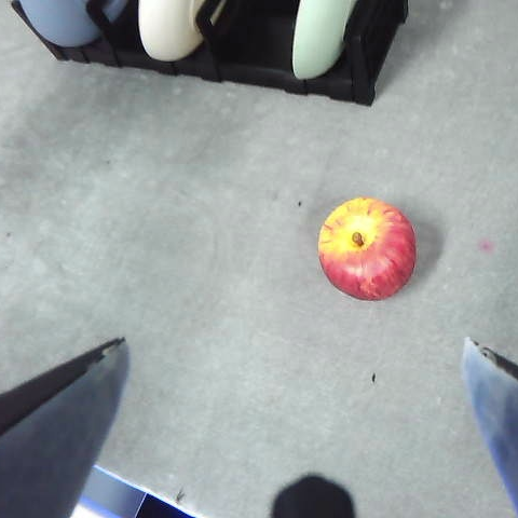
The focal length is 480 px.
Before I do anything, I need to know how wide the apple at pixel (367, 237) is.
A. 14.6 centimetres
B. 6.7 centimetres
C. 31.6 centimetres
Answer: B
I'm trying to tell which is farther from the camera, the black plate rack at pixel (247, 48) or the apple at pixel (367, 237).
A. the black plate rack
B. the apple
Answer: A
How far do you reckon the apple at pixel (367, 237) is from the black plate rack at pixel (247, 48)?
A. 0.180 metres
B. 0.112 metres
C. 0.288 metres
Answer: C
